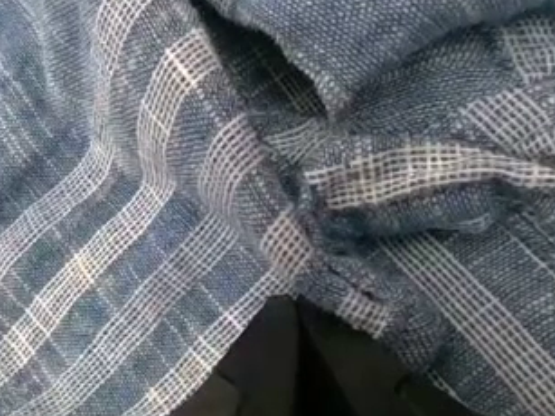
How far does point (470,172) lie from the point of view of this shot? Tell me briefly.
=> From where the picture was taken, point (470,172) is about 0.092 m away.
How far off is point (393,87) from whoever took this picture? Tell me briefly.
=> In camera coordinates, point (393,87) has a depth of 0.101 m.
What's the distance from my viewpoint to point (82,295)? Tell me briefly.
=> From where the picture was taken, point (82,295) is about 0.114 m away.
